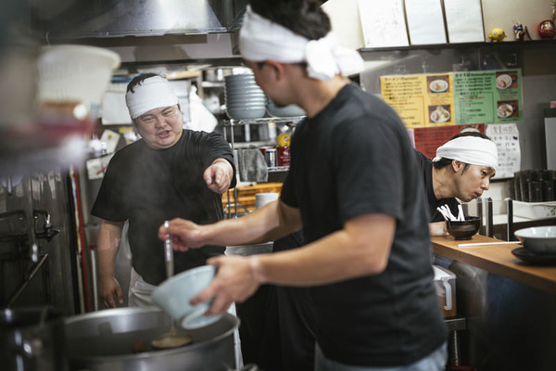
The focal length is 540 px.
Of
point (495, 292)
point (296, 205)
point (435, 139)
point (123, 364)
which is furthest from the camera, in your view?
point (435, 139)

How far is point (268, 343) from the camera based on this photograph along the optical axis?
131 inches

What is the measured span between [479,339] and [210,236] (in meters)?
1.79

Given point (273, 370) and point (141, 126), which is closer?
point (141, 126)

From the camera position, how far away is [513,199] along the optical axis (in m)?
5.12

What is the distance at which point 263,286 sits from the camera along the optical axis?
373 centimetres

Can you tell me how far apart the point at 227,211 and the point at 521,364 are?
2598 millimetres

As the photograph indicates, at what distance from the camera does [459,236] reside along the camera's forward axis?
10.1 feet

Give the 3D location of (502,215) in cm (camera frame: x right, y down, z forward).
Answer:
(207, 28, 498)

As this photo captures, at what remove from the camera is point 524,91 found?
5238 millimetres

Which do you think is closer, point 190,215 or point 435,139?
point 190,215

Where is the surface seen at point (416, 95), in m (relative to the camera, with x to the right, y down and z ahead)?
(1.29, -0.84, 5.05)

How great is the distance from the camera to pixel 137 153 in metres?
2.87

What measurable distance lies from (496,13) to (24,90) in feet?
16.6

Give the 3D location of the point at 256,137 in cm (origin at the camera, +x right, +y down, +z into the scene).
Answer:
(-26, -56, 638)

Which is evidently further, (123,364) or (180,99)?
(180,99)

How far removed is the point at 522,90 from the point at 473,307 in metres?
3.14

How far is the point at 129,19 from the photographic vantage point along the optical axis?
285 centimetres

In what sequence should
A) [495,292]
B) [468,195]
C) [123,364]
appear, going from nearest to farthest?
[123,364] < [495,292] < [468,195]

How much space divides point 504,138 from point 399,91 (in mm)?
1137

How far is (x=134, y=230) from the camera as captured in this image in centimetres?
279

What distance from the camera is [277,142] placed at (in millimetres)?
4785

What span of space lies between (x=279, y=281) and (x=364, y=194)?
0.28 metres
